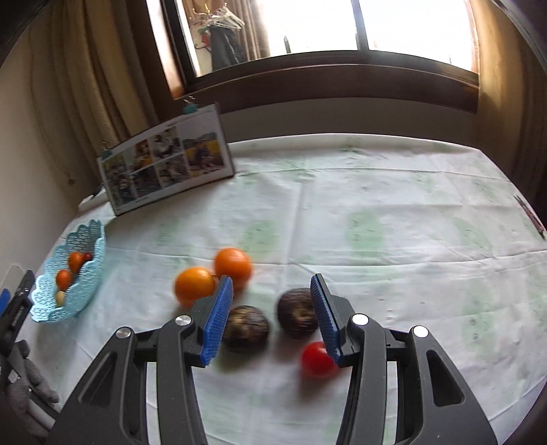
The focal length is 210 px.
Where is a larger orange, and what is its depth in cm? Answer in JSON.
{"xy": [232, 262], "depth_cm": 18.5}
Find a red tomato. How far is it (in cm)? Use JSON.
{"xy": [318, 365], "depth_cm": 11.3}
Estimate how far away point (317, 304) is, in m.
0.100
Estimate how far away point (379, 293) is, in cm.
16.0
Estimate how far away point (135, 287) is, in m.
0.217
